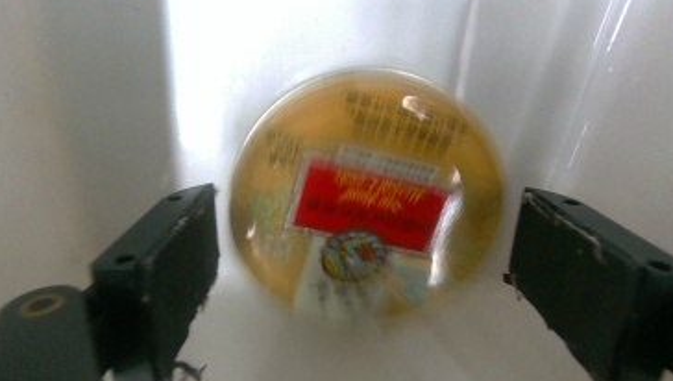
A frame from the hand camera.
pixel (x=215, y=169) z distance from camera	0.126 m.
direct distance pixel (x=570, y=110)–the white tub at pixel (x=52, y=100)	0.153 m.
nearer of pixel (x=620, y=287) and pixel (x=185, y=61)	Pixel (x=620, y=287).
the white tub at pixel (x=52, y=100) distance from lens	0.113 m.
viewer distance to pixel (x=514, y=28)	0.111 m.
farther one between pixel (x=570, y=110) and pixel (x=10, y=287)	Pixel (x=10, y=287).
pixel (x=67, y=219) camera distance	0.132 m.
